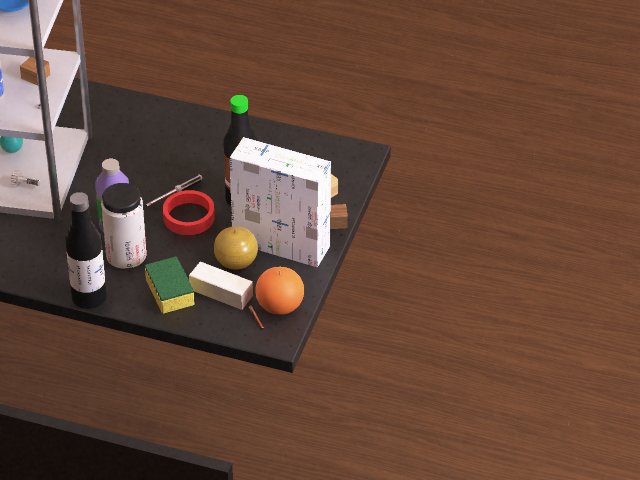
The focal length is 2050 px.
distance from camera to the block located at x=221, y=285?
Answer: Approx. 11.5 feet
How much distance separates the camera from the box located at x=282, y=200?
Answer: Approx. 11.5 feet
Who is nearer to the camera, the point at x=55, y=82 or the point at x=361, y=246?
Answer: The point at x=55, y=82
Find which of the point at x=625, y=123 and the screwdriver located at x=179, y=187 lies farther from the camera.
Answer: The point at x=625, y=123
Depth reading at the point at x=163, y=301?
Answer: Approx. 11.4 feet
